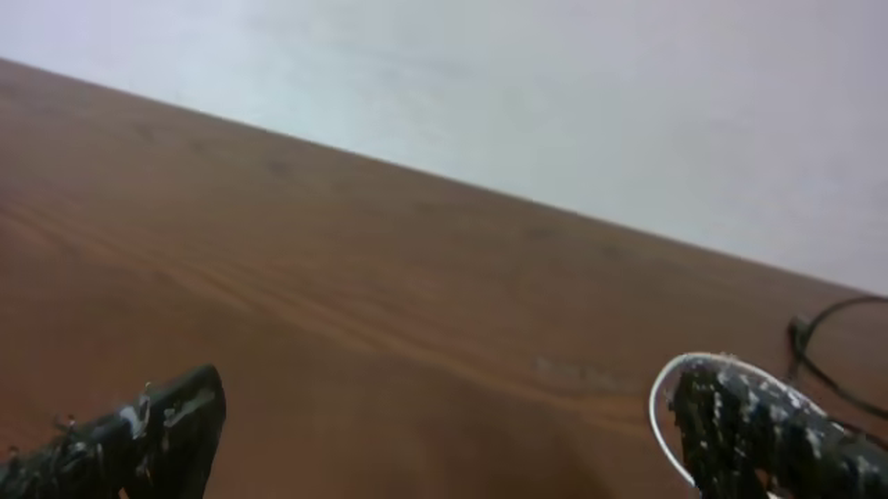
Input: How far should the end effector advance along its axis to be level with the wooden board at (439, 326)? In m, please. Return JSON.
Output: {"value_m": 0.234}
